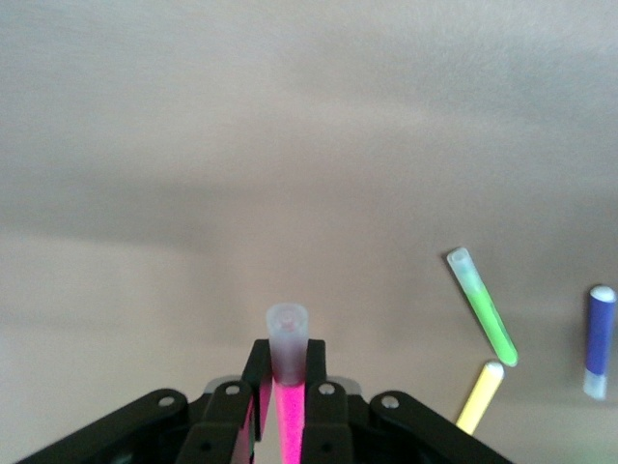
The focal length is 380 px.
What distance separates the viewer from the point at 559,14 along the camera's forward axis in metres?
0.203

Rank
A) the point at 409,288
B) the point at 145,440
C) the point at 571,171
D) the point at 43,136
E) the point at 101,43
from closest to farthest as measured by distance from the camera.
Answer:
the point at 145,440
the point at 101,43
the point at 43,136
the point at 571,171
the point at 409,288

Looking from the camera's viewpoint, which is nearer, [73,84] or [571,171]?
[73,84]

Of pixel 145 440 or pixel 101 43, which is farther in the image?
pixel 101 43

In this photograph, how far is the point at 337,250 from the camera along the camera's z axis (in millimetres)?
275

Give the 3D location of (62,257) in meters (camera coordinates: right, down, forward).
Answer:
(-0.182, 0.016, 0.271)

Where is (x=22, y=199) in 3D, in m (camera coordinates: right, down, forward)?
(-0.193, -0.024, 0.248)

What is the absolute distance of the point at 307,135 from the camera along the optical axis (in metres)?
0.232

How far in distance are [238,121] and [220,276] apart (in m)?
0.118

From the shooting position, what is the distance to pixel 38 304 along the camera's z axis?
0.291 metres

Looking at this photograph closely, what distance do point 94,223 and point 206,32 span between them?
14.9cm

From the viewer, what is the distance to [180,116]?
0.224m

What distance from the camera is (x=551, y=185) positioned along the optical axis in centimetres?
25.3

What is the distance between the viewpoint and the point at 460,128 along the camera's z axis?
23.2 cm

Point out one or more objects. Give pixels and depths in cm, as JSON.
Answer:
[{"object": "dark purple pen", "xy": [600, 340], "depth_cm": 31.9}, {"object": "pink marker", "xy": [289, 387], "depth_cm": 15.4}, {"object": "yellow pen", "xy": [481, 395], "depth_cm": 34.4}, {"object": "green pen", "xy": [483, 307], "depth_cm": 29.7}]

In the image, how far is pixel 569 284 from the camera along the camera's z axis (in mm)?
296

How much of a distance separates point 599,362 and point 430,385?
153 millimetres

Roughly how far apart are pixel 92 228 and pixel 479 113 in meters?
0.268
